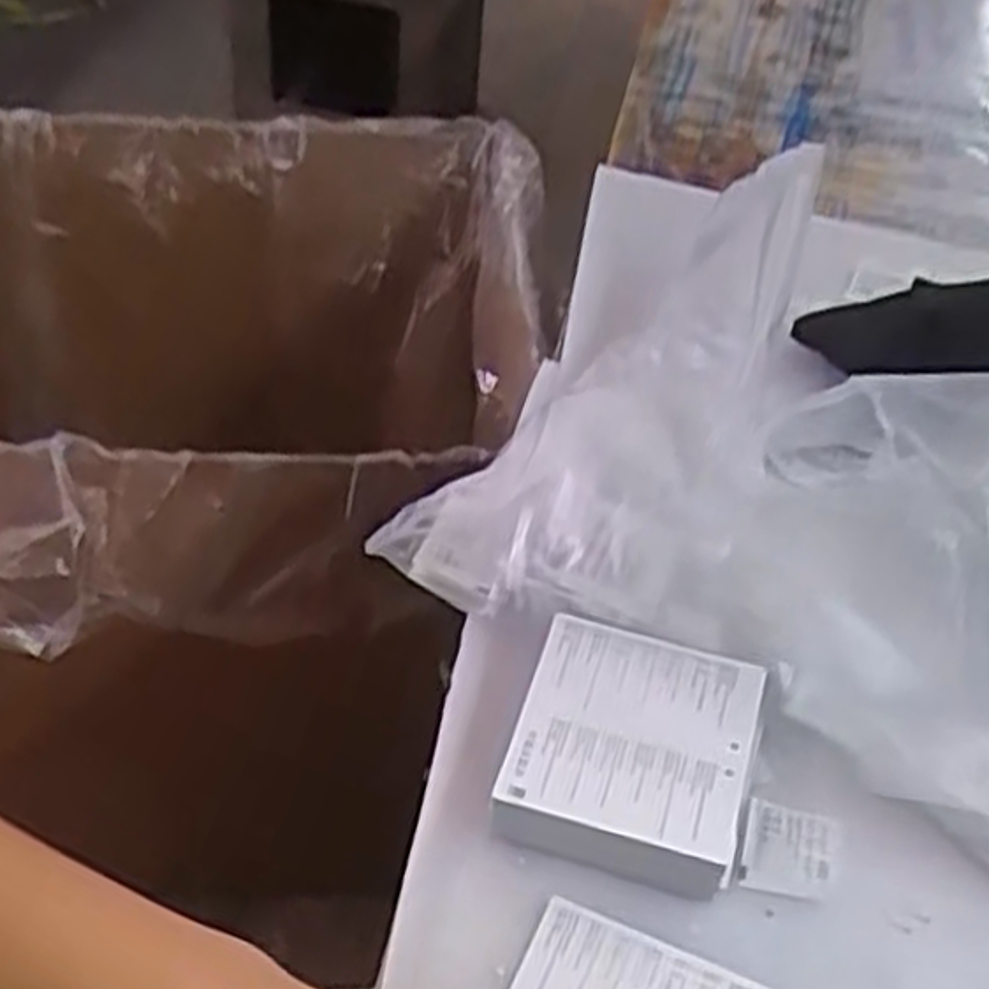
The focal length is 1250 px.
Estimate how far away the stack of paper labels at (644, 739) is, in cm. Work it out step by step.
Opposite edges: (513, 730), (747, 793)
Real span ~ 9.7 cm
Span in the image = sqrt((747 - 513)**2 + (793 - 730)**2) = 242 px
Distance = focal length * real span / span in the image = 1250 * 9.7 / 242 = 50.1 cm
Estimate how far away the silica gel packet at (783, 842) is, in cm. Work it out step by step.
Opposite edges: (741, 842), (839, 862)
Real span ~ 3.9 cm
Span in the image = sqrt((839 - 741)**2 + (862 - 842)**2) = 100 px
Distance = focal length * real span / span in the image = 1250 * 3.9 / 100 = 48.8 cm
